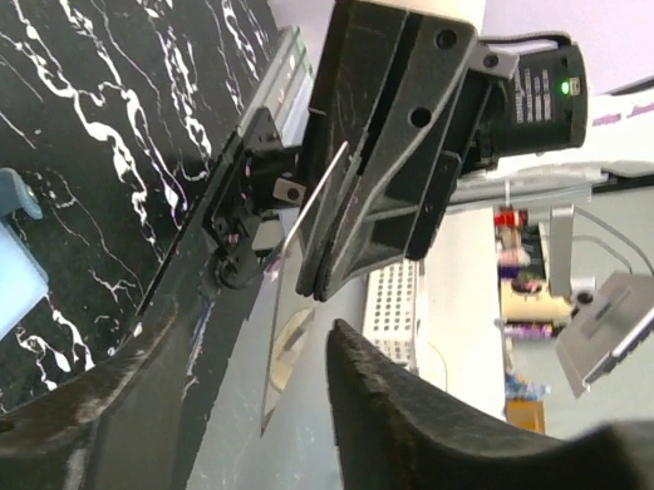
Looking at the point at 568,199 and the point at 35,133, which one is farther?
the point at 568,199

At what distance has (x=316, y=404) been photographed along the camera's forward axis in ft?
2.243

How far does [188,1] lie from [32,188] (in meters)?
0.266

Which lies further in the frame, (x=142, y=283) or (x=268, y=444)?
(x=268, y=444)

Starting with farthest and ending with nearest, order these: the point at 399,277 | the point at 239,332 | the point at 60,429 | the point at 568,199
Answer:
the point at 399,277
the point at 568,199
the point at 239,332
the point at 60,429

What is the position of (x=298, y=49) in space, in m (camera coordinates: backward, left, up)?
(-0.715, 0.040, 0.256)

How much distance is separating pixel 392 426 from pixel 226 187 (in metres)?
0.435

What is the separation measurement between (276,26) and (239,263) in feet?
1.210

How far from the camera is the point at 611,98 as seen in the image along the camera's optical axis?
0.434 metres

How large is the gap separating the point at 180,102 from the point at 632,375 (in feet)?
10.707

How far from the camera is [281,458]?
22.47 inches

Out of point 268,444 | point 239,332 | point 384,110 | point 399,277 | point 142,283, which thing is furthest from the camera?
point 399,277

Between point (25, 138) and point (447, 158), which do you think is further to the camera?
point (25, 138)

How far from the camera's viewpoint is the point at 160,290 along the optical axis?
392 millimetres

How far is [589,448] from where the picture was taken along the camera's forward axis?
3.9cm

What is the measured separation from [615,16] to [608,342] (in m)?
0.448

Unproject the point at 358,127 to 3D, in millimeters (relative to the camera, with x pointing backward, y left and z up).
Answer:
(-210, -11, 45)

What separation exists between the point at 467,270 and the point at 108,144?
100.47 inches

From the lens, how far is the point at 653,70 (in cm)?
69.3

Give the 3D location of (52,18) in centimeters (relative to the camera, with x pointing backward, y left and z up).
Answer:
(-30.9, 16.5, 13.7)

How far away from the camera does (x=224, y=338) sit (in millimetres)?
472

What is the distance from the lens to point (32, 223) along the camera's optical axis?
0.281m

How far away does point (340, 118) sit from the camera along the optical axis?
0.695ft
